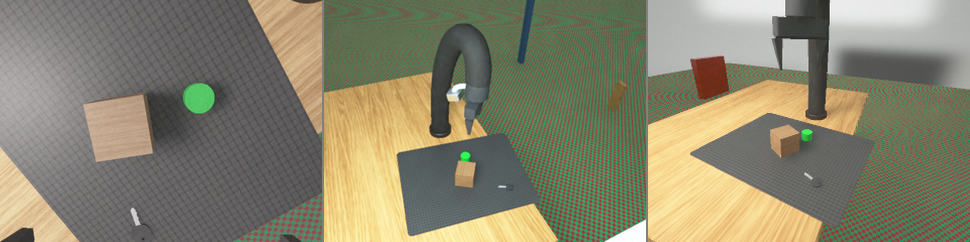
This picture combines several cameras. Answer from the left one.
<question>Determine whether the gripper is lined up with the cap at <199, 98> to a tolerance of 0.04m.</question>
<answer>nope</answer>
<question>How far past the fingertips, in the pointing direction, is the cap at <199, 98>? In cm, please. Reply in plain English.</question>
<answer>Along the tool axis, the cap at <199, 98> sits beyond the tool tip by 20.7cm.</answer>
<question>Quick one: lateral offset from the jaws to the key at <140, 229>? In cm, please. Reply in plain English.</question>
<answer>The lateral offset of the key at <140, 229> from the gripper fingertips is 2.5cm to the left.</answer>
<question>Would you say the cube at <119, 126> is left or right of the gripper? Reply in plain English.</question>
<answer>The side of the gripper that the cube at <119, 126> is on is the left.</answer>
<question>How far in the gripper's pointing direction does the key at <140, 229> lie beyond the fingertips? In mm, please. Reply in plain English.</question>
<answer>In the gripper's forward direction, the gap from the tips to the key at <140, 229> measures 223mm.</answer>
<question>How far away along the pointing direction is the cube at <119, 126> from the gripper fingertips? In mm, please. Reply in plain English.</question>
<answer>Only counting the approach direction, the cube at <119, 126> is forward of the fingertip plane by 170mm.</answer>
